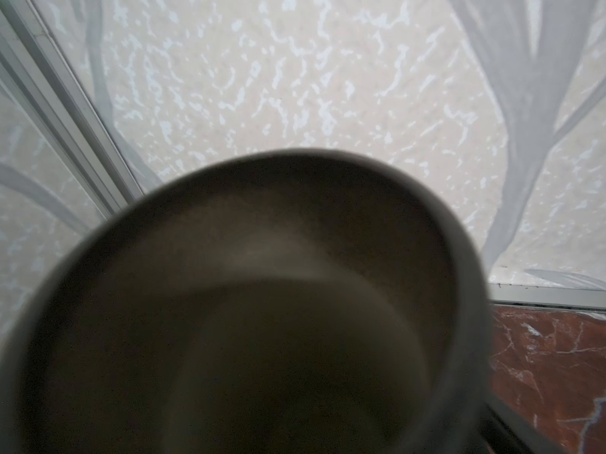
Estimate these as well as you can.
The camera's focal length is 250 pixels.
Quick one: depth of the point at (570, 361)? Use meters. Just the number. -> 0.210
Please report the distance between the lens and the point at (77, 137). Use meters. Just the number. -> 0.234
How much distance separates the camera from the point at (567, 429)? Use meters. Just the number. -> 0.180
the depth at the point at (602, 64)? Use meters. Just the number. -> 0.160
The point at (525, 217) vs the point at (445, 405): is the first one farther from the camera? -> Yes
